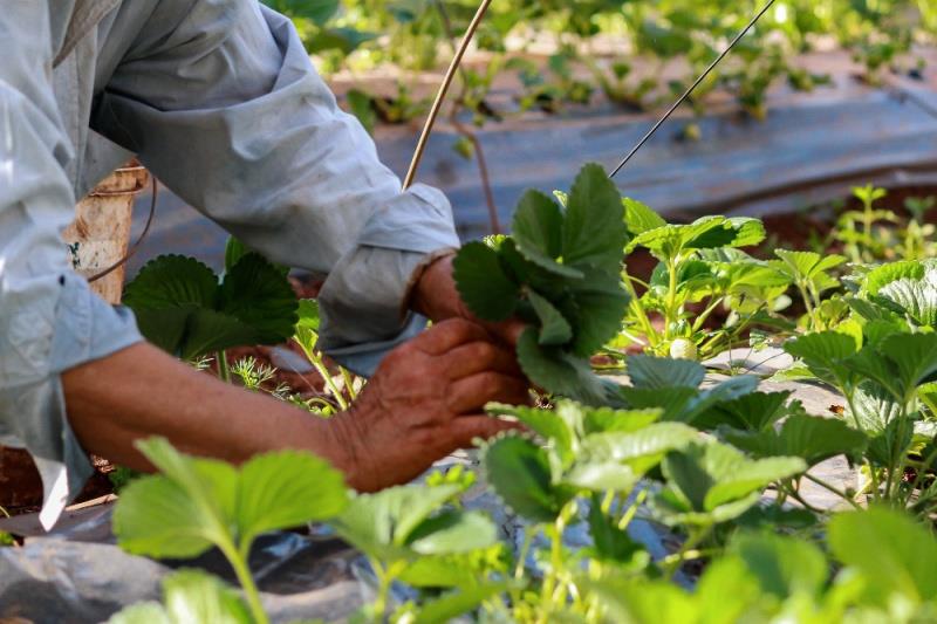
Query: the depth at the green leaf at pixel (221, 501)?
Result: 1.23 m
Query: the depth at the strawberry plant at pixel (555, 282)?
Result: 1.51 m
Query: To pick up the strawberry plant at pixel (555, 282), how wide is it across?
Result: 0.12 m
